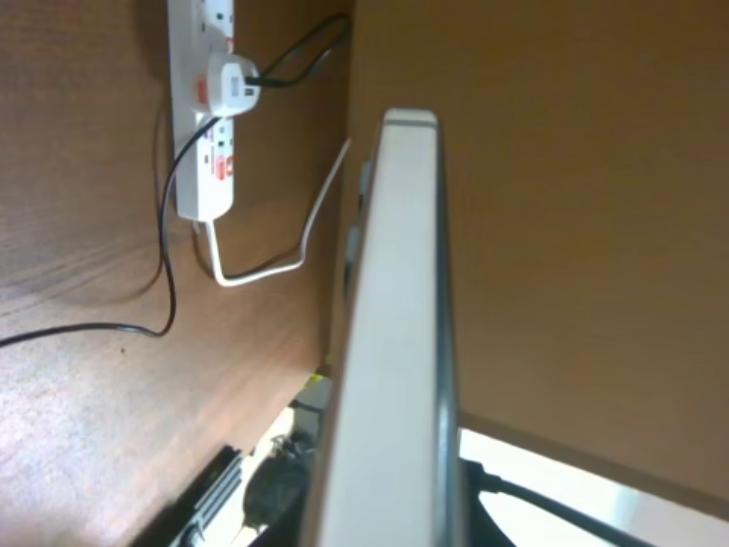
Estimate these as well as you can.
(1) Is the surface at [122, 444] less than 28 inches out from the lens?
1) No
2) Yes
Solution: 2)
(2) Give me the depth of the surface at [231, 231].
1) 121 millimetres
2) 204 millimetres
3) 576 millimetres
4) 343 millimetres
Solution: 3)
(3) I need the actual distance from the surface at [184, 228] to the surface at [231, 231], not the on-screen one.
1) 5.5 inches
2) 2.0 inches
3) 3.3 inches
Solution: 3)
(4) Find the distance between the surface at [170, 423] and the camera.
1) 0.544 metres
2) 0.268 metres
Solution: 1)
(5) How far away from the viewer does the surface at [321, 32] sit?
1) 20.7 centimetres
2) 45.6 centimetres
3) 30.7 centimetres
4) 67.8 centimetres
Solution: 4)
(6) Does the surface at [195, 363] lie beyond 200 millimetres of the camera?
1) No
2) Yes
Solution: 2)
